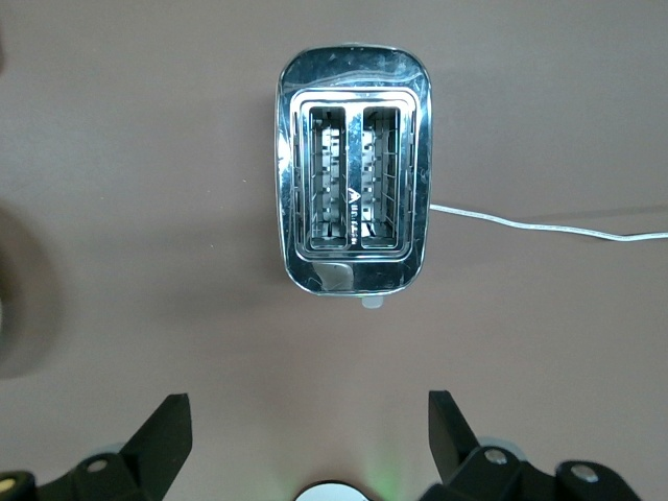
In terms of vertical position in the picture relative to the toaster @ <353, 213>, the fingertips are further down.
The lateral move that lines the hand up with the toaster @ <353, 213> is 30 mm to the right.
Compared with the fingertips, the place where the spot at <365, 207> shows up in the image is higher.
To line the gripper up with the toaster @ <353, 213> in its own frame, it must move 70 mm up.
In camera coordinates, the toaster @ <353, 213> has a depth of 413 mm.
